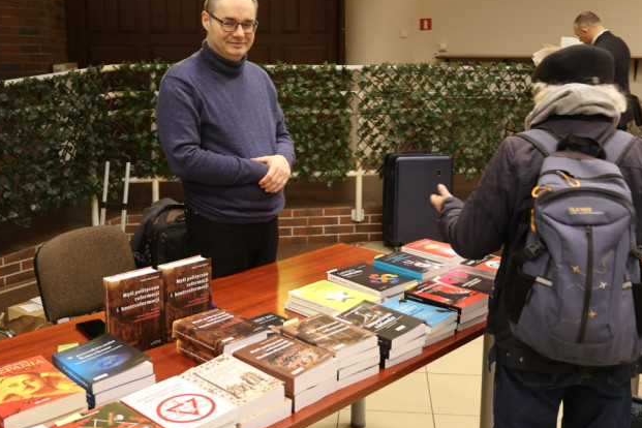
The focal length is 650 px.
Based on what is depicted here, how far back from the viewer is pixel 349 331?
1.68 metres

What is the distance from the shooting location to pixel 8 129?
13.8 ft

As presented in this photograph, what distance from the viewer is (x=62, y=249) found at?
7.96ft

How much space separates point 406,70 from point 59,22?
4.27 metres

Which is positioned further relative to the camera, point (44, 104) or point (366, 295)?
point (44, 104)

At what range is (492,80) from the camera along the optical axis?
19.1 feet

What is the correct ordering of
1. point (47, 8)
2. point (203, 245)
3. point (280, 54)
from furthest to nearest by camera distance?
point (280, 54)
point (47, 8)
point (203, 245)

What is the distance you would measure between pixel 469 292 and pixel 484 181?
54cm

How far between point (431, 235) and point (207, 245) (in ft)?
9.80

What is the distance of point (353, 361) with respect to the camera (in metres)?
1.61

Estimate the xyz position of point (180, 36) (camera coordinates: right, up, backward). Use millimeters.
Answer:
(-1743, 2198, -7880)

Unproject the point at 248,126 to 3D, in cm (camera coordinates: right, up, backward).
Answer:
(-27, 33, -243)

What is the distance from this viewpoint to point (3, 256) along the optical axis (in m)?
4.31

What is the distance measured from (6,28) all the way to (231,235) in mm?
4711

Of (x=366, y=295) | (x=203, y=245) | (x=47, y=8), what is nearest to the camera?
(x=366, y=295)

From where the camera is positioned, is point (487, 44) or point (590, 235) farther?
point (487, 44)

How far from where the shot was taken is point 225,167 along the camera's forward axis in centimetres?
227

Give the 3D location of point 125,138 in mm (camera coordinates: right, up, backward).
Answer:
(-1550, 604, -5071)

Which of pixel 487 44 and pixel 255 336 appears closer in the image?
pixel 255 336

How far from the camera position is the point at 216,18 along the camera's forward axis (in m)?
2.24

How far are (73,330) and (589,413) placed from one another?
1.40 metres

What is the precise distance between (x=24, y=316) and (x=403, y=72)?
3.62 m

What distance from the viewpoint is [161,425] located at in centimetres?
130
